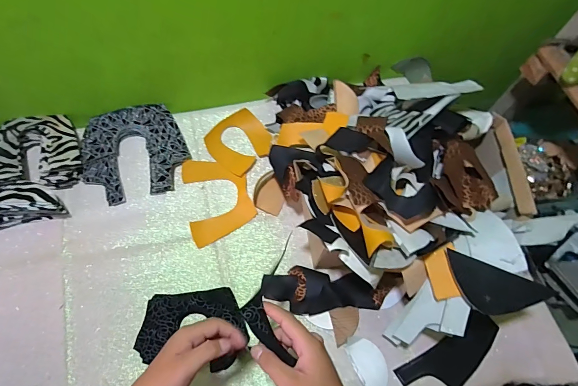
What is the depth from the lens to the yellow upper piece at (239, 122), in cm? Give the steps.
Opposite edges: (216, 162), (261, 123)
Physical size across the line of sight ≈ 11.7 cm
Size in the image = √((261 − 216)² + (162 − 123)²) = 60 px
Focal length ≈ 350 px
Depth = focal length × physical size ÷ size in the image = 350 × 11.7 ÷ 60 = 68.2 cm
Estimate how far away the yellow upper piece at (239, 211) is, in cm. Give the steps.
Opposite edges: (202, 160), (202, 248)
Physical size across the line of sight ≈ 16.0 cm
Size in the image = 248 − 160 = 88 px
Depth = focal length × physical size ÷ size in the image = 350 × 16.0 ÷ 88 = 63.6 cm
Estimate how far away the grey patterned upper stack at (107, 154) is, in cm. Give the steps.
Opposite edges: (81, 153), (190, 153)
Physical size across the line of sight ≈ 20.8 cm
Size in the image = 190 − 81 = 109 px
Depth = focal length × physical size ÷ size in the image = 350 × 20.8 ÷ 109 = 66.8 cm
